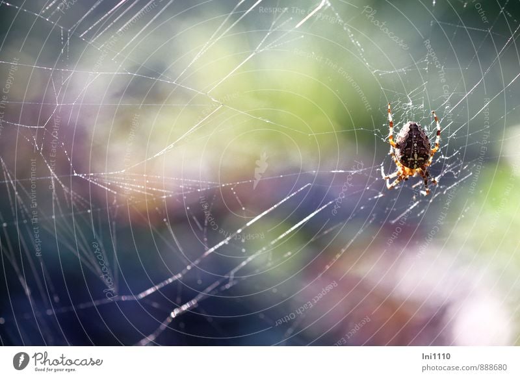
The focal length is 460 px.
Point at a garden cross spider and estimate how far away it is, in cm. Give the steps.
Location: (411, 152)
Opposite edges: (413, 122), (421, 193)
Apparent size = √((421 − 413)² + (193 − 122)²) = 71 px
Actual size ≈ 2.0 cm
Depth = focal length × actual size ÷ apparent size = 460 × 2.0 ÷ 71 = 13.0 cm
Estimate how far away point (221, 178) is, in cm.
13.1
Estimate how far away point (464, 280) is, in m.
0.141
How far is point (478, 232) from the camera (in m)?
0.141
